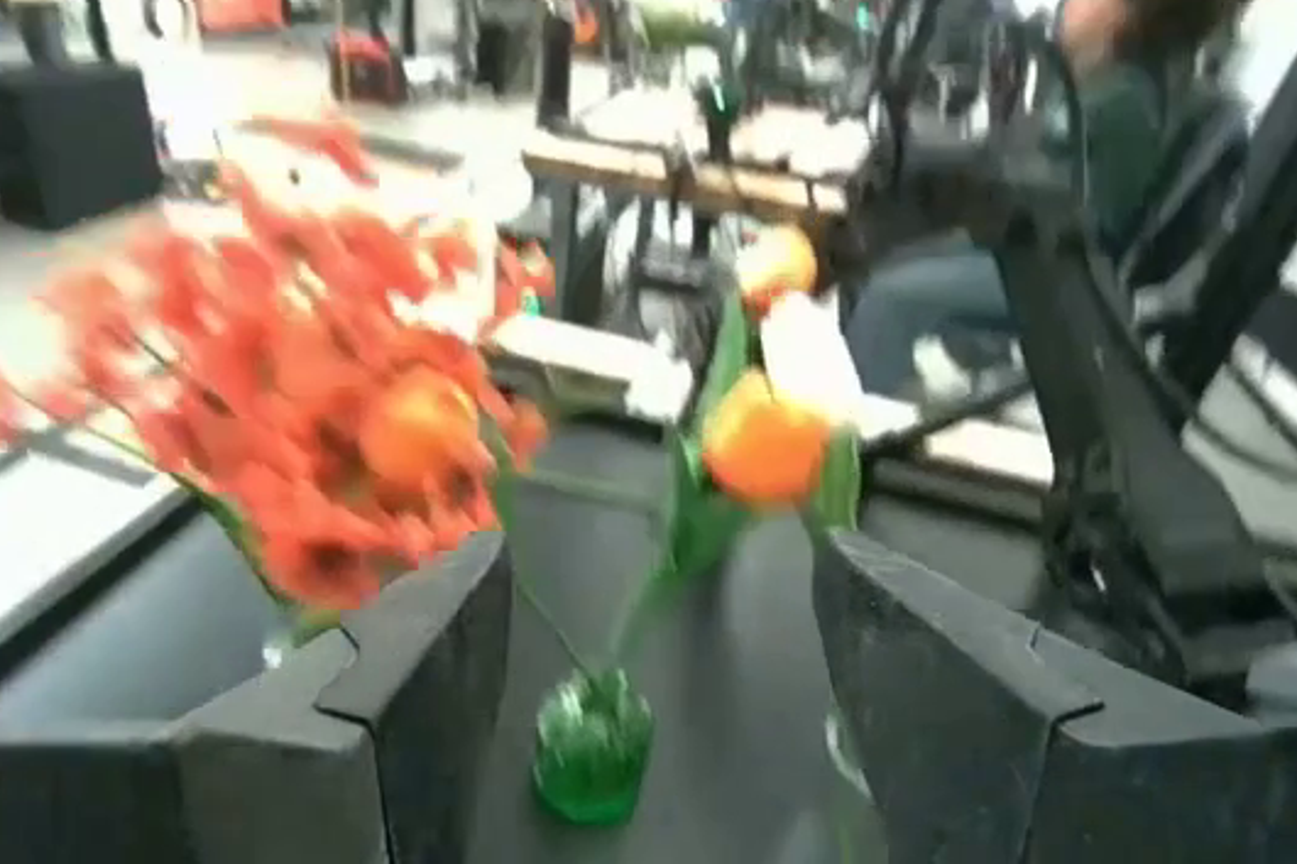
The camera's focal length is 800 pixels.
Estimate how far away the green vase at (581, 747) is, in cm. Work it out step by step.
Actual span ≈ 6.4 cm
Opposite edges: (537, 747), (649, 747)
Span in the image = 649 − 537 = 112 px
Distance from the camera = focal length × actual span ÷ span in the image = 800 × 6.4 ÷ 112 = 45.7 cm
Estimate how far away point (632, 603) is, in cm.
59.6
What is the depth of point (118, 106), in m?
3.204
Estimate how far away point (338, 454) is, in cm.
23.7
